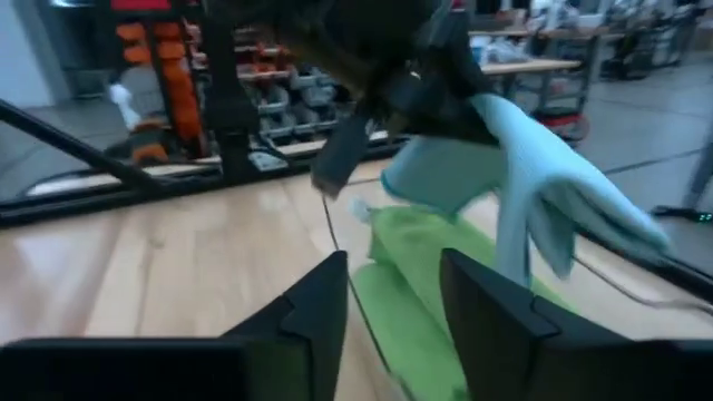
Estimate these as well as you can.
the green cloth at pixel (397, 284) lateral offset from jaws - Right: 2.1 centimeters.
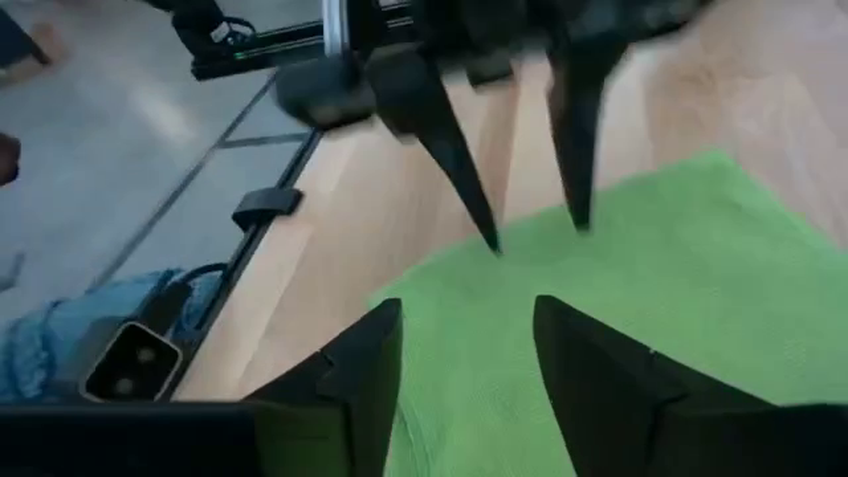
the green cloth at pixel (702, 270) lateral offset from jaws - Right: 12.9 centimeters.
